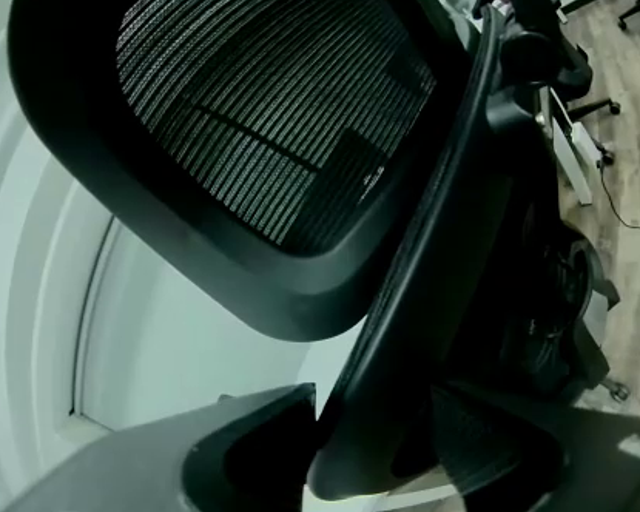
**Question:** Looking at this photo, what's the depth of the point at column 266, row 358?
**Answer:** 1046 millimetres

**Question:** In three-dimensional space, how far apart are the point at column 150, row 323 and the point at column 154, row 352?
**Answer:** 139 millimetres

**Question:** Measure the point at column 266, row 358 to the point at column 156, row 282, straight line.
**Answer:** 599 millimetres

**Question:** Along the viewing direction, how far away is the point at column 156, row 282?
**Answer:** 954 millimetres

**Question:** what is distance of the point at column 150, row 323 to the camera
**Answer:** 943 millimetres

**Question:** What's the depth to the point at column 154, row 352?
**Answer:** 944 millimetres

